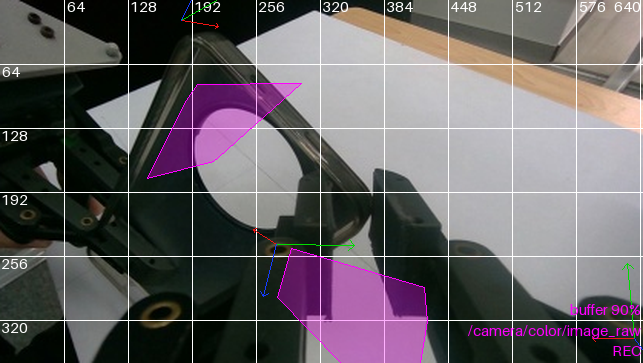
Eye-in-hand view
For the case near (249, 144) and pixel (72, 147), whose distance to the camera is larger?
The case near (249, 144)
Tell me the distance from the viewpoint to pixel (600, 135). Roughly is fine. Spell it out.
Three hundred thirty-eight millimetres
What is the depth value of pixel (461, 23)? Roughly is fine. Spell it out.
One thousand seven hundred seventy-two millimetres
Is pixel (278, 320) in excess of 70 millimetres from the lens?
No
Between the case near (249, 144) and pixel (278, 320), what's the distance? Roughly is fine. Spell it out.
Three hundred thirty-five millimetres
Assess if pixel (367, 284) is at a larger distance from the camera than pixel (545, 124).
No
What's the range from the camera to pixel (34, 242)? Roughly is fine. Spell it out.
One hundred sixty-four millimetres
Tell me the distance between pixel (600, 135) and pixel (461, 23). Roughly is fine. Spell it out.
One thousand seven hundred four millimetres
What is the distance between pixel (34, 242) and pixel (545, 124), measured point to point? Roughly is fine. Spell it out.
Four hundred thirty-seven millimetres
